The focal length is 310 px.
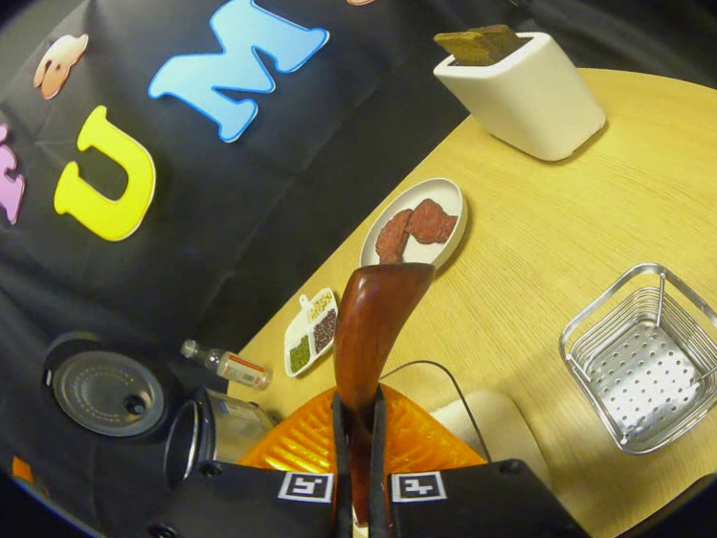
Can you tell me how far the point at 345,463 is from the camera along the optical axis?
7.6cm

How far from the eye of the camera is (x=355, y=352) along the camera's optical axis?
0.105 metres

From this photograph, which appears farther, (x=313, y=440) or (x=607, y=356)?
(x=607, y=356)

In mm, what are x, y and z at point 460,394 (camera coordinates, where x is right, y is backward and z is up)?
(101, -269, -143)

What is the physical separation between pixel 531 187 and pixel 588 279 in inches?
7.07

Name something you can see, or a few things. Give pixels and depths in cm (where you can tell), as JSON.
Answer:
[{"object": "perforated metal basket", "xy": [650, 358]}, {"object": "cooker", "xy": [195, 430], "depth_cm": 28.9}, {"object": "white holder", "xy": [526, 95], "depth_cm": 23.7}, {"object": "dark wooden spoon", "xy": [372, 321], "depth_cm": 10.1}, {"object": "small bottle", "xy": [228, 365], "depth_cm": 54.0}, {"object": "divided seasoning dish", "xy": [311, 330], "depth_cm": 56.1}]

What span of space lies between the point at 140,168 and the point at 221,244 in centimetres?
31.9

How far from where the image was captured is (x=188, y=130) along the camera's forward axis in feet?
1.836

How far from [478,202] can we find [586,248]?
203 mm

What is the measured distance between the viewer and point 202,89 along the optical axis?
1.668 feet

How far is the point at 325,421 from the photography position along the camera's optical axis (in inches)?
4.10

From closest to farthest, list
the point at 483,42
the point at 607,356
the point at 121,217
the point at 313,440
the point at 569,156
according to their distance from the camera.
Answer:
the point at 313,440
the point at 607,356
the point at 483,42
the point at 569,156
the point at 121,217

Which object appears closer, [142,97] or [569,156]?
[569,156]

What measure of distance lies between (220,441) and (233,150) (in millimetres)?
644

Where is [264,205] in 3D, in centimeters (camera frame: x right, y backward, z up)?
(-22.8, -70.2, 17.3)

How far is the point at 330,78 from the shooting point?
55.6cm

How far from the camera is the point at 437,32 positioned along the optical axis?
1.678ft

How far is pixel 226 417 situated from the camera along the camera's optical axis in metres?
0.315
